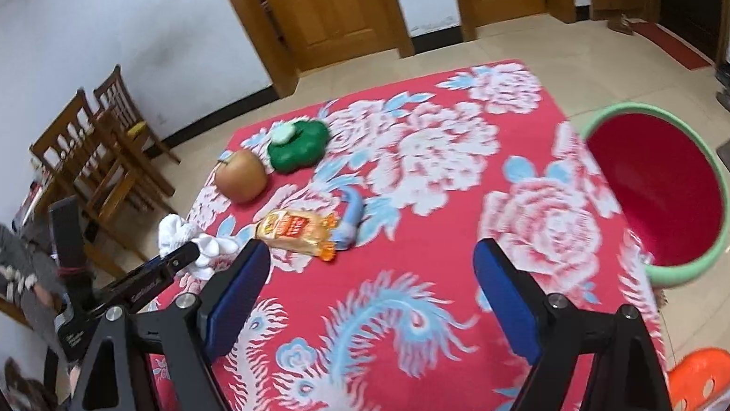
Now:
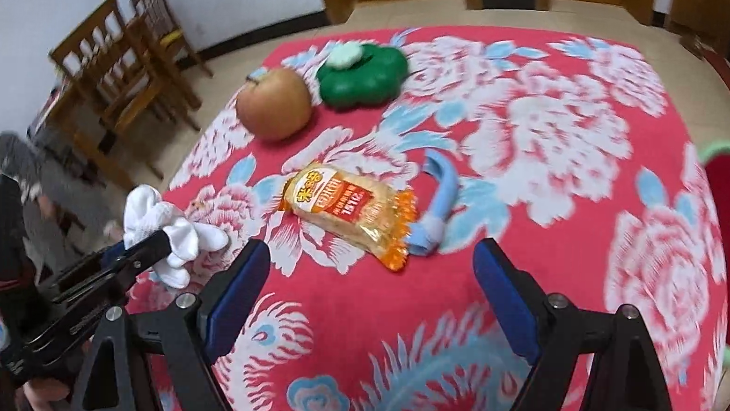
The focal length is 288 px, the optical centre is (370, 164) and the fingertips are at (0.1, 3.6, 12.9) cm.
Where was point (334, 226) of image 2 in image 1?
[290, 244]
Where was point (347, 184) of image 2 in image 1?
[293, 217]
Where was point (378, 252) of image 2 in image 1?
[317, 252]
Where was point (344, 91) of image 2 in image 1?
[287, 159]
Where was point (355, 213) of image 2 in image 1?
[300, 232]
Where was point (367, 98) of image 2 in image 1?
[303, 161]
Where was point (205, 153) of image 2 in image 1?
[196, 221]
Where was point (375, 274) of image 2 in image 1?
[319, 268]
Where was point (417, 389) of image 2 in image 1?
[355, 332]
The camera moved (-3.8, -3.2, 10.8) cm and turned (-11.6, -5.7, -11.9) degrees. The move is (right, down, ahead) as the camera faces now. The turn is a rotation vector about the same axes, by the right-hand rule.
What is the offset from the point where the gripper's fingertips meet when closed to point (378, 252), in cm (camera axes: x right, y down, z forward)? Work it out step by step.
Match in image 1: (317, 252)
Lens distortion: small
Corrected for the turn = (317, 252) rotated by (11.6, 5.7, 11.9) degrees = (337, 182)
Parallax in y = 182 - 252 = -70 px
Pixels from centre = 182 - 164 = 18 px
Depth = (focal length * move down - pixels from centre * move ahead) / parallax = (288 * (-3.2) - 18 * 10.8) / (-70) = (-921.6 - 194.4) / (-70) = -1116 / (-70) = 15.9 cm
Right of the camera ≈ 0.5 cm
Down from the camera ≈ 5.1 cm
From the fingertips = (right, down, depth) - fingertips = (0.5, 5.1, 15.9) - (0.1, 3.6, 12.9) = (0.4, 1.5, 3.0) cm
Would closing now pinch that exact spot? no
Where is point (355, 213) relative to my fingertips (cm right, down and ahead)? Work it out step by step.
Match in image 1: (300, 232)
Lens distortion: small
Corrected for the turn = (300, 232) rotated by (11.6, 5.7, 11.9) degrees = (325, 160)
Parallax in y = 160 - 213 = -53 px
Pixels from centre = 160 - 164 = -4 px
Depth = (focal length * move down - pixels from centre * move ahead) / parallax = (288 * (-3.2) - (-4) * 10.8) / (-53) = (-921.6 - (-43.2)) / (-53) = -878.4 / (-53) = 16.6 cm
Right of the camera = (x - centre x) * depth / focal length = (355 - 370) * 16.6 / 288 = -0.9 cm
Down from the camera = (y - centre y) * depth / focal length = (213 - 164) * 16.6 / 288 = 2.8 cm
From the fingertips = (right, down, depth) - fingertips = (-0.9, 2.8, 16.6) - (0.1, 3.6, 12.9) = (-1.0, -0.8, 3.7) cm
Would closing now pinch that exact spot? no
